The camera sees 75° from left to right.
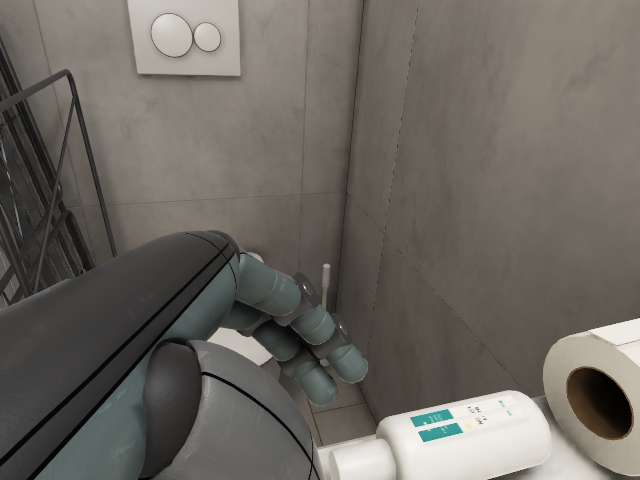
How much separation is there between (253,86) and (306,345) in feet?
3.34

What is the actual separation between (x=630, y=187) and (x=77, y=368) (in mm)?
548

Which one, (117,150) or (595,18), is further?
(117,150)

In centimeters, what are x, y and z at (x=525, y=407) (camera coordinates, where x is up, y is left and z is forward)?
(-8.7, -10.6, 21.3)

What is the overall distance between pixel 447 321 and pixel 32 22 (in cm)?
109.8

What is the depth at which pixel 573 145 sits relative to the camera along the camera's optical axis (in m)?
0.52

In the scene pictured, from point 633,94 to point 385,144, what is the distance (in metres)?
0.61

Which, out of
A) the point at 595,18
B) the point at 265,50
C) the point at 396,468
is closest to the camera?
the point at 396,468

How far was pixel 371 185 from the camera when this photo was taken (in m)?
1.13

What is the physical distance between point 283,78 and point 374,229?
18.75 inches

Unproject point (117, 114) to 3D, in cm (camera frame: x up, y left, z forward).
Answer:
(31.6, 51.0, 104.1)

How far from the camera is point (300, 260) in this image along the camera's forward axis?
4.609 feet

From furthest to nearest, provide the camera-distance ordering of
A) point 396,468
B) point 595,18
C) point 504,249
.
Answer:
1. point 504,249
2. point 595,18
3. point 396,468

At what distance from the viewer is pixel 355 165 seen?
4.043 ft

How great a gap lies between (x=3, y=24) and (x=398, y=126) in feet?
2.93

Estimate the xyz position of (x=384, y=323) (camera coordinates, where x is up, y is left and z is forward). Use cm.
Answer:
(-22.8, -17.6, 112.7)

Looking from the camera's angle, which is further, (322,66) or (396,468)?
(322,66)

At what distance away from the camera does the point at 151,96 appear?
1.04m

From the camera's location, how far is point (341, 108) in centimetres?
119.5

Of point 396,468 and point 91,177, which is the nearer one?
point 396,468

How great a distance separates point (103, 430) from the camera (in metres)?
0.06

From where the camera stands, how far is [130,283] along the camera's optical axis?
3.59 inches

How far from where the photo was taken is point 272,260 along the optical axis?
54.08 inches
